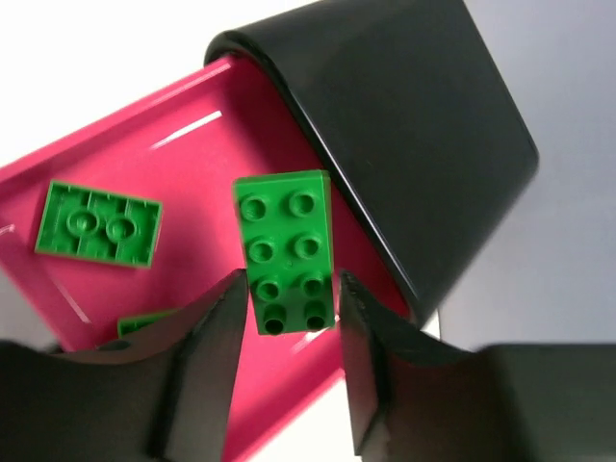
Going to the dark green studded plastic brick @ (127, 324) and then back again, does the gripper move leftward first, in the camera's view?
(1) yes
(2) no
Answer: (1)
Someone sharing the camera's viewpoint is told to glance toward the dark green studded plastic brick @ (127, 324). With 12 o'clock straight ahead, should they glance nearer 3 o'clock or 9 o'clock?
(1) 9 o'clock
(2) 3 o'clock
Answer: (1)
